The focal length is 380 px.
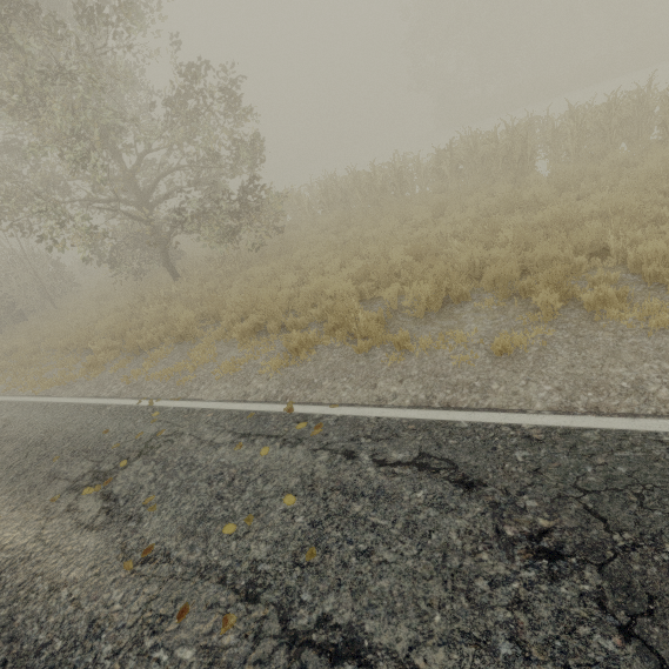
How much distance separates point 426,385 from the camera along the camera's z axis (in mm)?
5108

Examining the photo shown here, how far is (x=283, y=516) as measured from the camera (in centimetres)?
374

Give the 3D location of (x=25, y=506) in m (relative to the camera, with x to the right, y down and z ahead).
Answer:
(-4.45, 2.47, 5.39)

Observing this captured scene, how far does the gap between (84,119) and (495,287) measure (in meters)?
11.0

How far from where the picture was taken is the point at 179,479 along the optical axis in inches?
189

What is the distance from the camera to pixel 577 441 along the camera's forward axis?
344 centimetres

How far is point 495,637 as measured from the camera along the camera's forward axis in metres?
2.37

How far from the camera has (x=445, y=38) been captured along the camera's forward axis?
33.6 metres

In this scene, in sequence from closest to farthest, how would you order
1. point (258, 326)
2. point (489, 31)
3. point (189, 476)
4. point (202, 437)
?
1. point (189, 476)
2. point (202, 437)
3. point (258, 326)
4. point (489, 31)

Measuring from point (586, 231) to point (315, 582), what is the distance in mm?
6947

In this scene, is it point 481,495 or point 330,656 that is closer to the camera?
point 330,656

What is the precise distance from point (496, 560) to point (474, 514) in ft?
1.32

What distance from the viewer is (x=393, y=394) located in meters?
5.13

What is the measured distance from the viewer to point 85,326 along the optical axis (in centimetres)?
1463

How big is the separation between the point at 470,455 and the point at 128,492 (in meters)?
4.30

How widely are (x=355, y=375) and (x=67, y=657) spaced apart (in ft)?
14.1

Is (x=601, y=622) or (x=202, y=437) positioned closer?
(x=601, y=622)

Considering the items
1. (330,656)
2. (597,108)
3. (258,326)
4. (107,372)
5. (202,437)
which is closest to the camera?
(330,656)

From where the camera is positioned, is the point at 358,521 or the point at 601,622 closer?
the point at 601,622

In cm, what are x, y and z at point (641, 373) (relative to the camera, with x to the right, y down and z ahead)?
(333, 43, 408)
